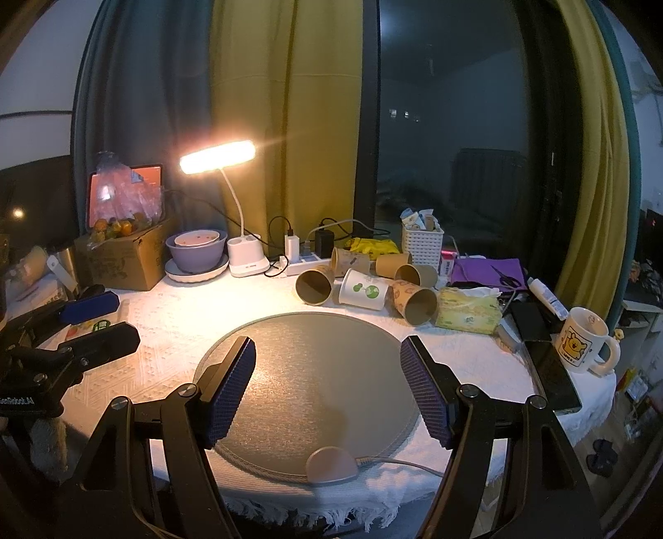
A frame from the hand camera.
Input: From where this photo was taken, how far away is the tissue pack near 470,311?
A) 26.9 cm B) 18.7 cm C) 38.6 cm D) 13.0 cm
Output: C) 38.6 cm
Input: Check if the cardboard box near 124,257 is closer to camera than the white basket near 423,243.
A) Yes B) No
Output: A) Yes
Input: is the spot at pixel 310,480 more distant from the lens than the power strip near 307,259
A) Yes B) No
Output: B) No
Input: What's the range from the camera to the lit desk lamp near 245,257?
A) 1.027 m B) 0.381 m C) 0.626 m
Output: C) 0.626 m
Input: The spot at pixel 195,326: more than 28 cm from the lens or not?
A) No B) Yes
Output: B) Yes
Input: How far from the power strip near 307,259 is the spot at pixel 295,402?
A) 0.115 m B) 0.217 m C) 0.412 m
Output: C) 0.412 m
